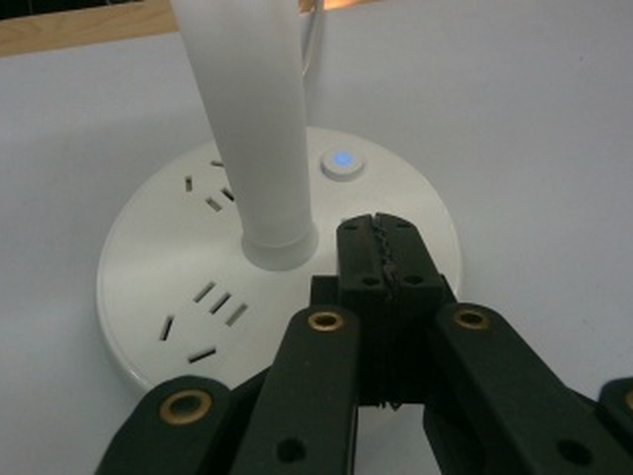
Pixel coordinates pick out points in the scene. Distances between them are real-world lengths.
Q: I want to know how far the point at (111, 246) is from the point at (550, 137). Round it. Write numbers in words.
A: eight inches
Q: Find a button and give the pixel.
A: (341, 161)
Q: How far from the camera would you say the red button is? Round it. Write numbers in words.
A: red button not visible
